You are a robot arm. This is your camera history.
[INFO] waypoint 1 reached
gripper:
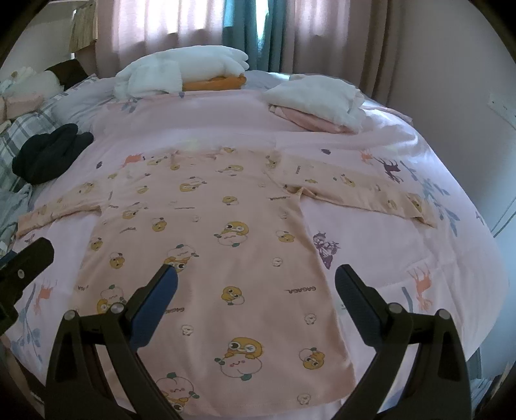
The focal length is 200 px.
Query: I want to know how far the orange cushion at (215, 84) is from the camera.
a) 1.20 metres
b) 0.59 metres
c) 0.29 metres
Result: b
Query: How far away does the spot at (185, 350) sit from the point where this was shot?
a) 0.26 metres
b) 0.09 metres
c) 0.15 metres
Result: c
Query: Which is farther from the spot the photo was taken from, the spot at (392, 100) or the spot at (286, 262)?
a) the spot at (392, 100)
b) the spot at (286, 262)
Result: a
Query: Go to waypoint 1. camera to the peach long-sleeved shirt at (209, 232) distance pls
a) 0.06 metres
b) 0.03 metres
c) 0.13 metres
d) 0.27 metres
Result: d
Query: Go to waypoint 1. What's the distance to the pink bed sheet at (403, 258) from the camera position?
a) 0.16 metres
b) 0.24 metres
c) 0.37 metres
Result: b
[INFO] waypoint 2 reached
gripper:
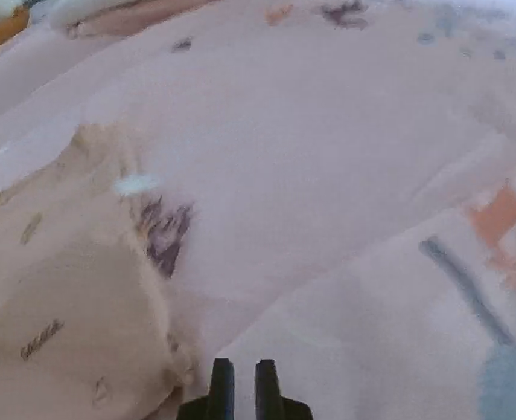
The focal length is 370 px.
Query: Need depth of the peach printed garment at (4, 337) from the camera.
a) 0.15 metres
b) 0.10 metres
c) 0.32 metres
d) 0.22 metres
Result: a
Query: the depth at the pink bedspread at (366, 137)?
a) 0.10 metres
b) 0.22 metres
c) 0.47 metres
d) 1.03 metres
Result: b
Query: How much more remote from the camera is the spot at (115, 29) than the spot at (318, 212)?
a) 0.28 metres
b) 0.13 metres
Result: a
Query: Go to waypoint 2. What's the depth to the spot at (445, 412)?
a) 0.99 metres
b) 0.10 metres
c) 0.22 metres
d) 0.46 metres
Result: b
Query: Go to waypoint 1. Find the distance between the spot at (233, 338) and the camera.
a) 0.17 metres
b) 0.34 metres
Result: a
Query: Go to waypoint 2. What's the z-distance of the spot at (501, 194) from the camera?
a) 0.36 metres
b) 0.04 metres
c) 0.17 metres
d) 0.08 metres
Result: c
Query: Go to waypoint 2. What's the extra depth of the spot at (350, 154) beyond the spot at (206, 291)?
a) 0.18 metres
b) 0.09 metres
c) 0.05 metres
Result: c
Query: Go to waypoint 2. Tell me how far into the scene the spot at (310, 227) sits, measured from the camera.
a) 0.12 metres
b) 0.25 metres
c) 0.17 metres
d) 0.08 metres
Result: c
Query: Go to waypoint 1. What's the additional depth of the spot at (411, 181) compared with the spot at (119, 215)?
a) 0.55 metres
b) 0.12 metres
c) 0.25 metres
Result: b
